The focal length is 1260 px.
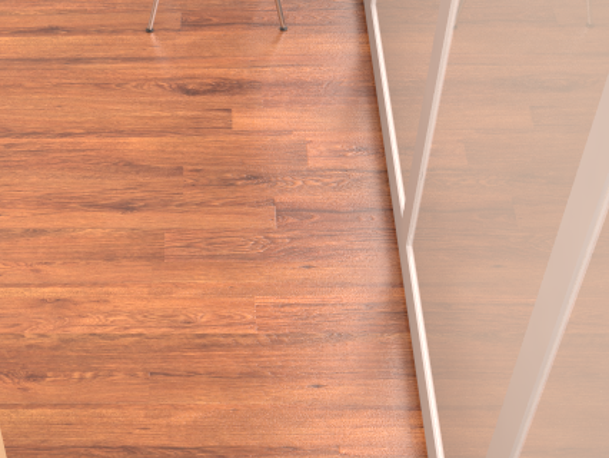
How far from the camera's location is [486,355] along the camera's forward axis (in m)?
2.53

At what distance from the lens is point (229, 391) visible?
324 centimetres

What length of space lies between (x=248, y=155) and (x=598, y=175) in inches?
81.7

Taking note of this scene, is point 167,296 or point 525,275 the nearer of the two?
point 525,275

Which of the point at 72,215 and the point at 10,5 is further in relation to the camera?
the point at 10,5

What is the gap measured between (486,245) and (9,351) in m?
1.38

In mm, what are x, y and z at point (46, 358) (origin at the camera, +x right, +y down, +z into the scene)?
(-679, 342, 3268)

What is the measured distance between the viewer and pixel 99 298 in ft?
11.2

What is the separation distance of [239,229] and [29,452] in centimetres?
92

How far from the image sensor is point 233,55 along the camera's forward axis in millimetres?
4115

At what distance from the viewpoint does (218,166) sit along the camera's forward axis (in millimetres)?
3774

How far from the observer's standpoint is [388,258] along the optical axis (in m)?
3.57

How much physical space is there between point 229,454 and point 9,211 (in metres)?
1.03

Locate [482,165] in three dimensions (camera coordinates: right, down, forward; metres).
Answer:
(0.35, -0.13, 2.57)

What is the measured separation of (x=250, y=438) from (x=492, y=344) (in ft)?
2.88

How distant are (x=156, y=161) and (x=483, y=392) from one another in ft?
5.08

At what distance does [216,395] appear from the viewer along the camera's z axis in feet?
10.6

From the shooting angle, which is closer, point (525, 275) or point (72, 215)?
point (525, 275)

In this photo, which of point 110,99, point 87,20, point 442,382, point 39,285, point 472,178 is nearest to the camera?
point 472,178

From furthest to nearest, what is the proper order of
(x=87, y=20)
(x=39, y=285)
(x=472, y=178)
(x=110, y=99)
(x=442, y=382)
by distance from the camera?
(x=87, y=20) → (x=110, y=99) → (x=39, y=285) → (x=442, y=382) → (x=472, y=178)

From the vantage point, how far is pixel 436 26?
3.01 metres

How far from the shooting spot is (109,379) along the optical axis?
324 cm

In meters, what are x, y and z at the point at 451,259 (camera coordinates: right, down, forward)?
(0.32, 0.07, 2.88)
